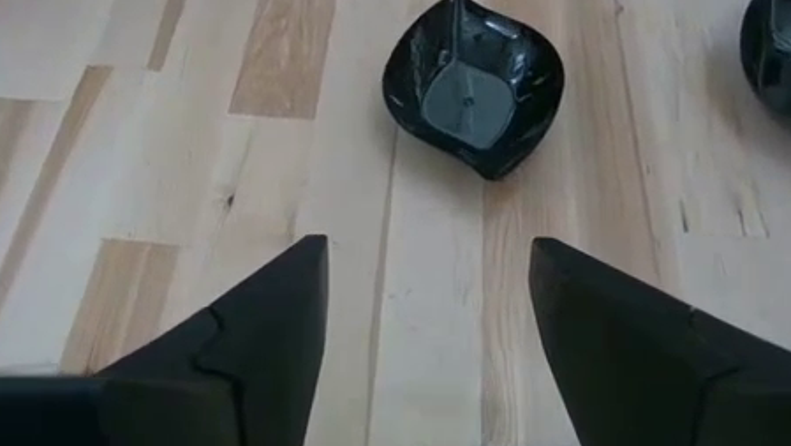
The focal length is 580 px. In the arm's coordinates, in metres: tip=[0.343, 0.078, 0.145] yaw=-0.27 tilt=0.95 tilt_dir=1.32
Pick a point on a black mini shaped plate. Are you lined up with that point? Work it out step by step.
Black mini shaped plate: at (474, 69)
Going straight down, the gripper lands at: (408, 412)
Offset right in the picture ≈ 0.038 m
Offset up in the picture ≈ 0.165 m
Picture right, in the arm's axes = (cos(yaw), sin(yaw)) = (cos(-0.27), sin(-0.27)) = (0.964, -0.267)
Picture up, in the arm's axes = (-sin(yaw), cos(yaw)) = (0.267, 0.964)
Move = offset right × picture right + offset up × picture up = 0.038 × (0.964, -0.267) + 0.165 × (0.267, 0.964) = (0.081, 0.149) m
Target = tip + move = (0.343, 0.078) + (0.081, 0.149) = (0.424, 0.227) m
Distance to move = √(0.081² + 0.149²) = 0.170 m
Lined up (within 0.02 m)? 0.170 ≥ 0.02, so no
